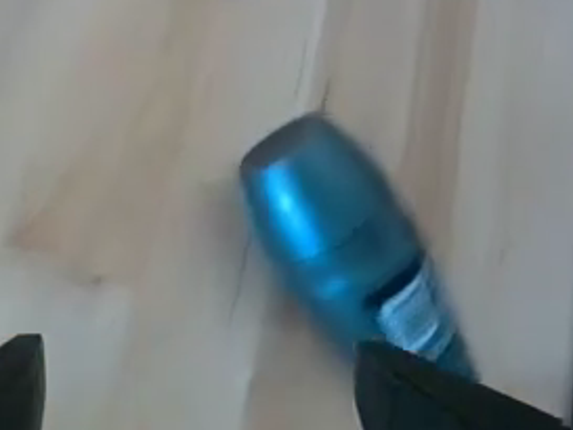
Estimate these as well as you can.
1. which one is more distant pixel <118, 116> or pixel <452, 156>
That's pixel <452, 156>.
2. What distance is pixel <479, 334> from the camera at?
Estimated at 0.279 meters.
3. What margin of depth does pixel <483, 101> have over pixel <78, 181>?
By about 0.100 meters.
